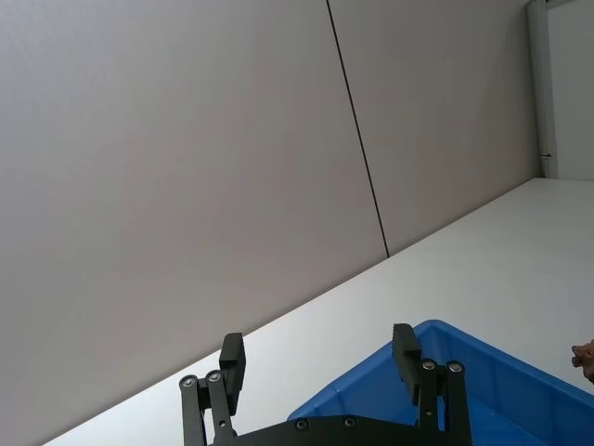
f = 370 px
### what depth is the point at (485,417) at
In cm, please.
31.6cm

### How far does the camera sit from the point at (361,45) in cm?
56.4cm

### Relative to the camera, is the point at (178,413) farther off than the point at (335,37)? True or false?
False

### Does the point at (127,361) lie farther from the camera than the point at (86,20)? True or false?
True

